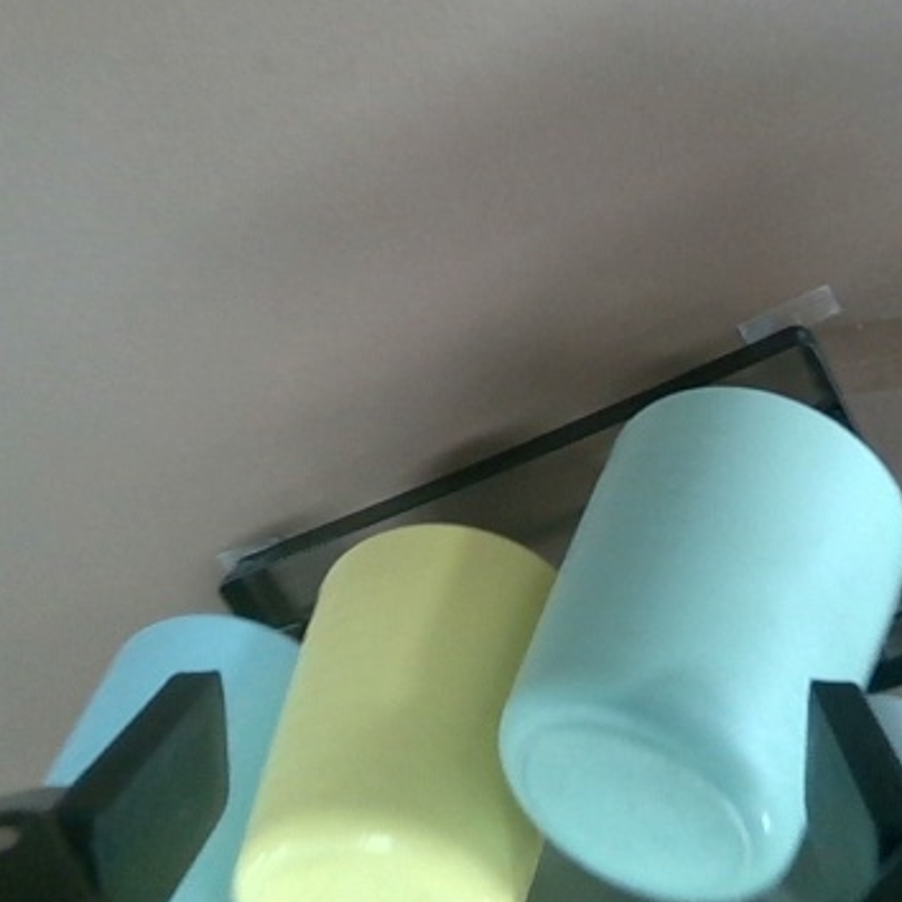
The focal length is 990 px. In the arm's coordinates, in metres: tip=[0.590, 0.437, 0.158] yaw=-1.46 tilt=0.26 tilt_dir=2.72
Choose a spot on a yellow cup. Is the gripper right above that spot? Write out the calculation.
Yellow cup: pixel (396, 750)
Where the gripper would land: (556, 585)
Error right in the picture ≈ -0.029 m
Error up in the picture ≈ -0.026 m
Picture right, in the arm's axes = (cos(yaw), sin(yaw)) = (cos(-1.46), sin(-1.46)) = (0.111, -0.994)
Picture up, in the arm's axes = (-sin(yaw), cos(yaw)) = (0.994, 0.111)
Move = error right × picture right + error up × picture up = -0.029 × (0.111, -0.994) + (-0.026) × (0.994, 0.111) = (-0.029, 0.026) m
New position = tip + move = (0.590, 0.437) + (-0.029, 0.026) = (0.561, 0.463) m
Distance to move = √((-0.029)² + 0.026²) = 0.039 m
Lined up (within 0.02 m)? 0.039 ≥ 0.02, so no
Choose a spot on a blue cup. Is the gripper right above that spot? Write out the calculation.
Blue cup: pixel (151, 656)
Where the gripper would land: (556, 585)
Error right in the picture ≈ -0.110 m
Error up in the picture ≈ -0.047 m
Picture right, in the arm's axes = (cos(yaw), sin(yaw)) = (cos(-1.46), sin(-1.46)) = (0.111, -0.994)
Picture up, in the arm's axes = (-sin(yaw), cos(yaw)) = (0.994, 0.111)
Move = error right × picture right + error up × picture up = -0.110 × (0.111, -0.994) + (-0.047) × (0.994, 0.111) = (-0.059, 0.104) m
New position = tip + move = (0.590, 0.437) + (-0.059, 0.104) = (0.531, 0.541) m
Distance to move = √((-0.059)² + 0.104²) = 0.120 m
Lined up (within 0.02 m)? 0.120 ≥ 0.02, so no
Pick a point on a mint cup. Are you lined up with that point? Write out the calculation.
Mint cup: pixel (712, 648)
Where the gripper would land: (556, 585)
Error right in the picture ≈ 0.031 m
Error up in the picture ≈ 0.001 m
Picture right, in the arm's axes = (cos(yaw), sin(yaw)) = (cos(-1.46), sin(-1.46)) = (0.111, -0.994)
Picture up, in the arm's axes = (-sin(yaw), cos(yaw)) = (0.994, 0.111)
Move = error right × picture right + error up × picture up = 0.031 × (0.111, -0.994) + 0.001 × (0.994, 0.111) = (0.004, -0.031) m
New position = tip + move = (0.590, 0.437) + (0.004, -0.031) = (0.594, 0.406) m
Distance to move = √(0.004² + (-0.031)²) = 0.031 m
Lined up (within 0.02 m)? 0.031 ≥ 0.02, so no
